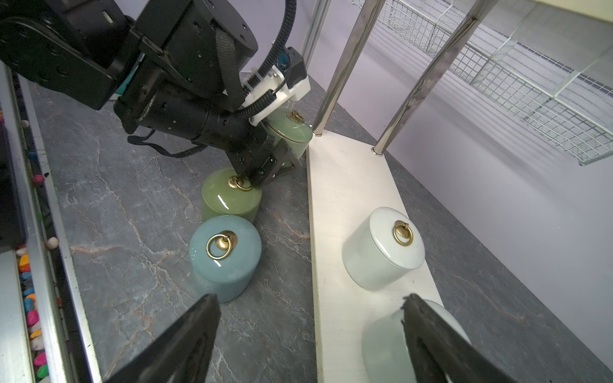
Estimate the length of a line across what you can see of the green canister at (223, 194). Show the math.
Real span ≈ 7.4 cm
Opposite edges: (201, 194), (261, 195)
Span in the image = √((261 − 201)² + (195 − 194)²) = 60 px
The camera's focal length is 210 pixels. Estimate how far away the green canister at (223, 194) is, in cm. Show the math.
Depth = focal length × real span / span in the image = 210 × 7.4 / 60 = 25.9 cm
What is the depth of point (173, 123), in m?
0.185
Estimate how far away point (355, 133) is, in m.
0.675
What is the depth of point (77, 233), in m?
0.257
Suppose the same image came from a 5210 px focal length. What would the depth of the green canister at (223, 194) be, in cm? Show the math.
Depth = focal length × real span / span in the image = 5210 × 7.4 / 60 = 642.6 cm
